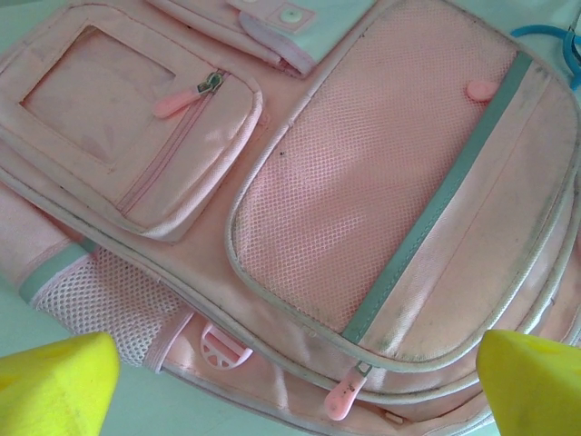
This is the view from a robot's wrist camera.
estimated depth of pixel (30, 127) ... 20.9 centimetres
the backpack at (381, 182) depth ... 19.8 centimetres
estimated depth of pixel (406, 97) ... 21.3 centimetres
